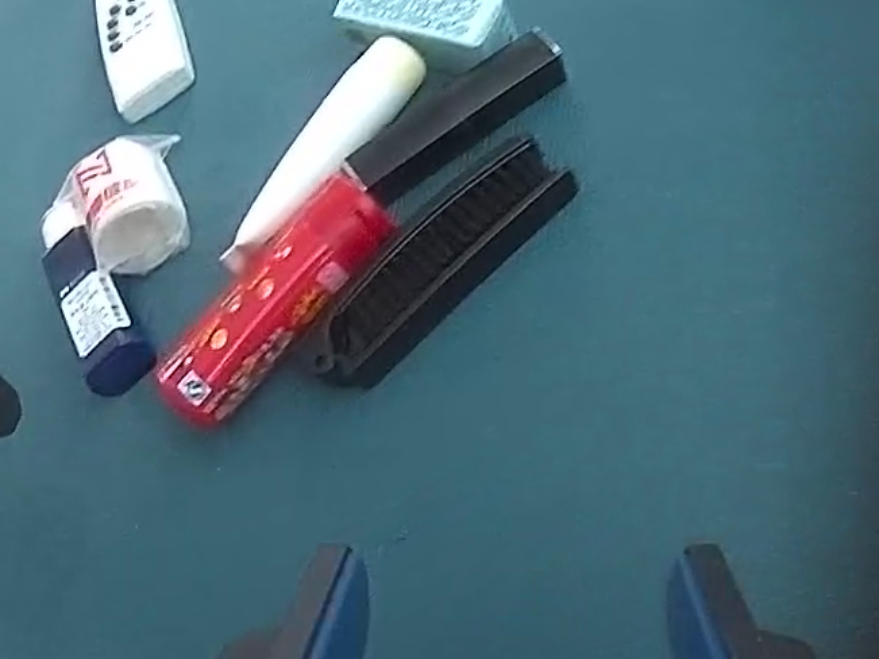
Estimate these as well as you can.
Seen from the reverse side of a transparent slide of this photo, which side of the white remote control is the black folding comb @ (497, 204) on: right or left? Left.
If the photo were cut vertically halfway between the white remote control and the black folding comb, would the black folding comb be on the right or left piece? Right.
